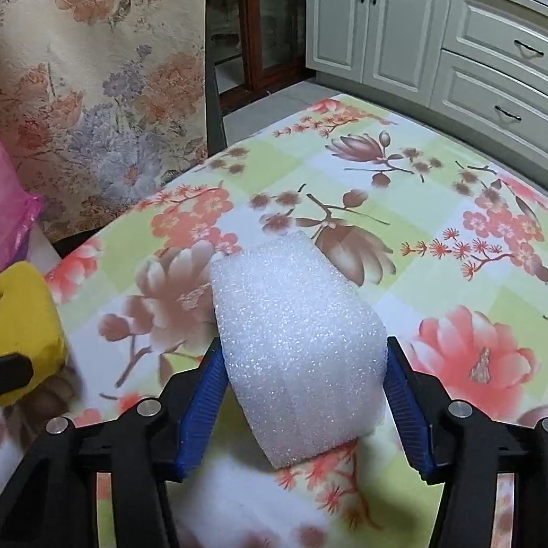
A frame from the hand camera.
If this photo were mirrored left-to-right, would the sponge at pixel (33, 330) then appear to the left of the white foam block at pixel (304, 344)? No
Would the sponge at pixel (33, 330) have to move rightward in the picture to reach its centre? Yes
